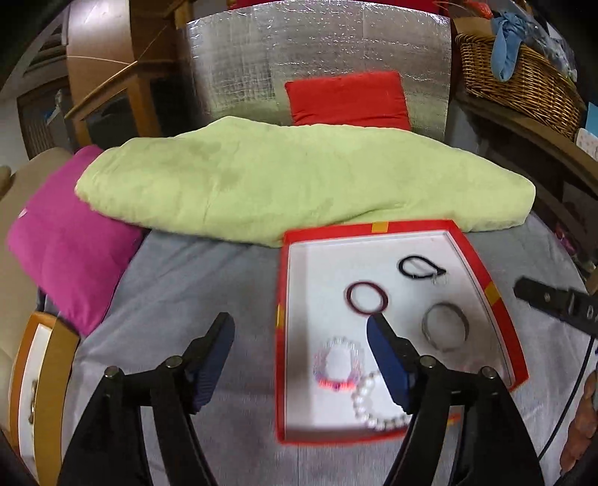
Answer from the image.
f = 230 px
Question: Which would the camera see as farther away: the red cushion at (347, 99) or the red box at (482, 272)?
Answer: The red cushion

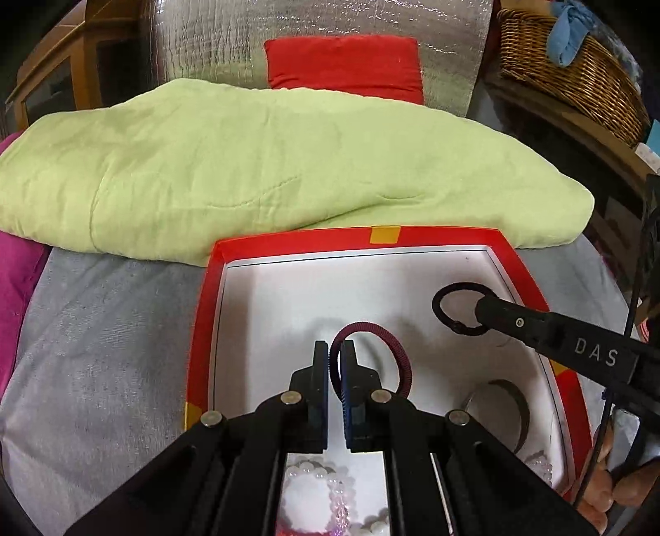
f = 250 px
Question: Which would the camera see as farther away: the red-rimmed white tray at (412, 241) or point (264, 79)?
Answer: Point (264, 79)

